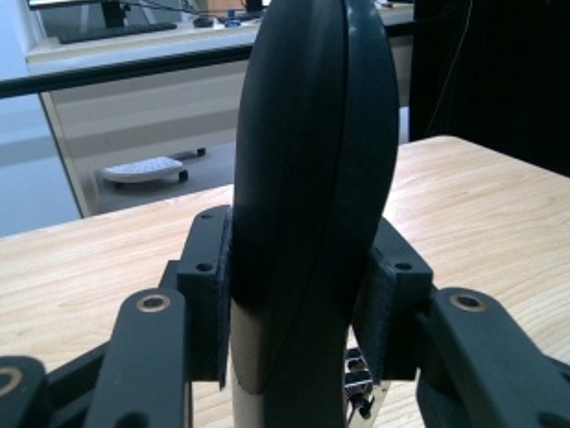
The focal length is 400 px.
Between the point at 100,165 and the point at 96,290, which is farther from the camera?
the point at 100,165

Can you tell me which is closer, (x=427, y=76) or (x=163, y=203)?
(x=163, y=203)

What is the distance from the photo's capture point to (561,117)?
134.8 cm

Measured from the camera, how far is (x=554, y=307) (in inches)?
14.14

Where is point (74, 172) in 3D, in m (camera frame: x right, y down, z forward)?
(-0.765, -0.151, 1.383)

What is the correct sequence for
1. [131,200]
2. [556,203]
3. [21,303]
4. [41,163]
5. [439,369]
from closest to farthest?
[439,369]
[21,303]
[556,203]
[41,163]
[131,200]

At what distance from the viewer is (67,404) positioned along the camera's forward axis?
0.197 ft

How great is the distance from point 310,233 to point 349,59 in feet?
0.103

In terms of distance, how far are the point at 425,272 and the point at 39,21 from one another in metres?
2.089

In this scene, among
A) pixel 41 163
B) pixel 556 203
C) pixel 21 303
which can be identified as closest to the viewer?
pixel 21 303

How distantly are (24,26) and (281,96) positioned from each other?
5.276 ft

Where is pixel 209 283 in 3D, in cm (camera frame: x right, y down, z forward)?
(-1.4, 1.3, 7.5)

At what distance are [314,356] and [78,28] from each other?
2.167 meters

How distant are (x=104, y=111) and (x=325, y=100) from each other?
57.73 inches

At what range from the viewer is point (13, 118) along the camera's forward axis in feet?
3.896

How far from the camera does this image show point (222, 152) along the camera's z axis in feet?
7.706

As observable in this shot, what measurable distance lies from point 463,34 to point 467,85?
0.565ft

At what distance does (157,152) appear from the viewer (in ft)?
5.004

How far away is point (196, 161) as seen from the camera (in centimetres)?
223.8

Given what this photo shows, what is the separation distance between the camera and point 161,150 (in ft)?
5.013

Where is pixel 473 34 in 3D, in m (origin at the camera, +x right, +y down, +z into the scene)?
(0.586, -0.566, 1.319)

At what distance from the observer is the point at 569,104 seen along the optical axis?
1319 mm
